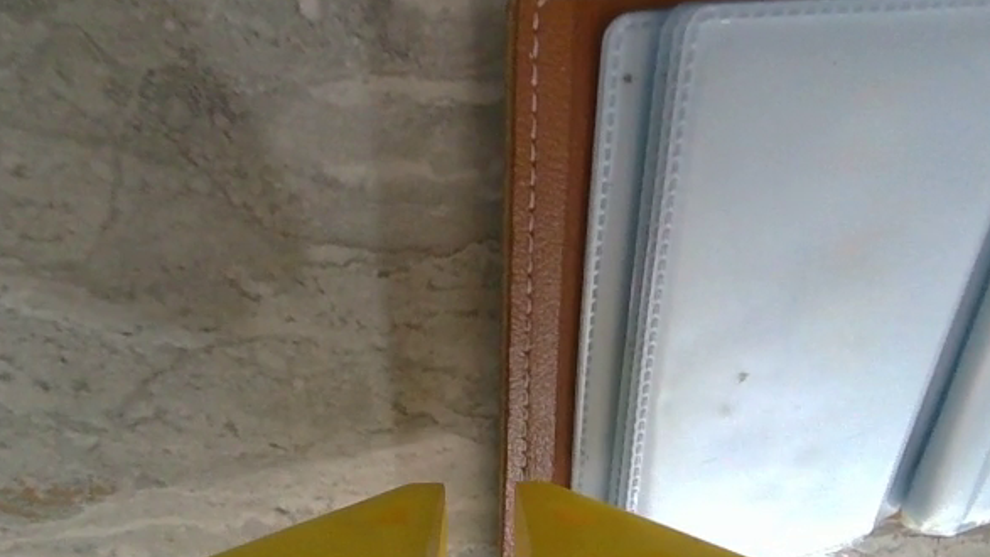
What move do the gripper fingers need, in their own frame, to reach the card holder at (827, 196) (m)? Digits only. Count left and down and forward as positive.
(-0.045, -0.043, 0.012)

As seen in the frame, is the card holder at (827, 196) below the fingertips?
no

